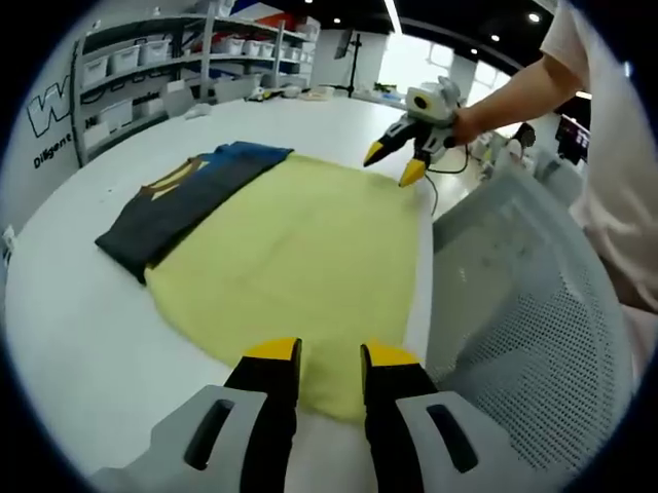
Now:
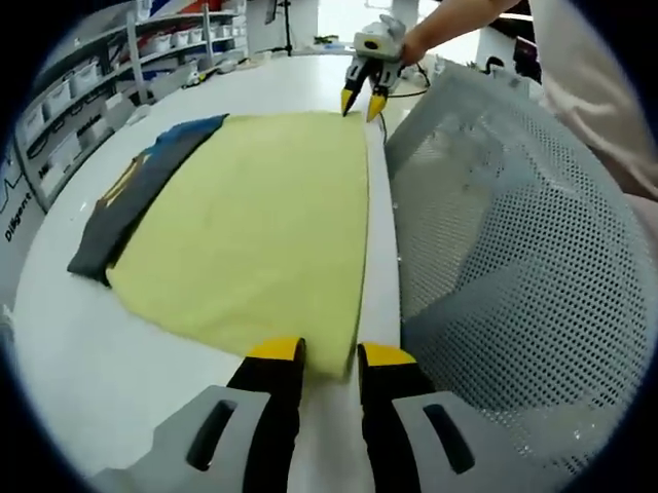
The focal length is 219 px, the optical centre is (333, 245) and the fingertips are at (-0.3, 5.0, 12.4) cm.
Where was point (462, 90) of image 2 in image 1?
[513, 191]
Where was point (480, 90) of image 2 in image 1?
[528, 196]
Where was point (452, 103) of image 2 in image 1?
[501, 201]
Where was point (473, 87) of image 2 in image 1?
[523, 191]
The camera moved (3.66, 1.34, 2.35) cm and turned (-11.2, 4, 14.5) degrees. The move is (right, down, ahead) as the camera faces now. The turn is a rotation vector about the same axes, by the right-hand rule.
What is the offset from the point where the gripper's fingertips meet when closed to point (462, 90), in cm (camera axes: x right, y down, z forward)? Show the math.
Same point in image 1: (513, 191)
Lens distortion: too large to triangulate
Depth by eye ≈ 15.6 cm
Right of the camera ≈ 13.6 cm
Down from the camera ≈ -16.3 cm
From the fingertips = (right, down, depth) - fingertips = (13.6, -16.3, 15.6) - (-0.3, 5.0, 12.4) = (13.9, -21.3, 3.2) cm
Is that point where the fingertips would close? no
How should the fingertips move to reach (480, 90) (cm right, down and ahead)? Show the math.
Same point in image 1: (528, 196)
Lens distortion: too large to triangulate
Depth by eye ≈ 13.5 cm
Right of the camera ≈ 14.4 cm
Down from the camera ≈ -15.1 cm
From the fingertips = (right, down, depth) - fingertips = (14.4, -15.1, 13.5) - (-0.3, 5.0, 12.4) = (14.7, -20.1, 1.1) cm
Is that point where the fingertips would close? no
